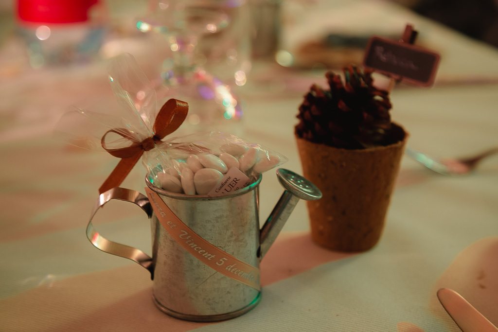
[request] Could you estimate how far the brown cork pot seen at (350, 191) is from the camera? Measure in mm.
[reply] 368 mm, roughly.
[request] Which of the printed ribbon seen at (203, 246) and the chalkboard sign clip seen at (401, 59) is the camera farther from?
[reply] The chalkboard sign clip sits farther back.
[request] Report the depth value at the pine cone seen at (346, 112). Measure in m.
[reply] It's 0.360 m away.
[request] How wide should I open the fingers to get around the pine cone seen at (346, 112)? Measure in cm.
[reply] It's about 5.1 cm across.
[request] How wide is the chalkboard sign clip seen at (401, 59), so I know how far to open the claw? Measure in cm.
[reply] Something like 4.4 cm.
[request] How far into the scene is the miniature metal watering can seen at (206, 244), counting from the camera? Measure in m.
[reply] Roughly 0.315 m.
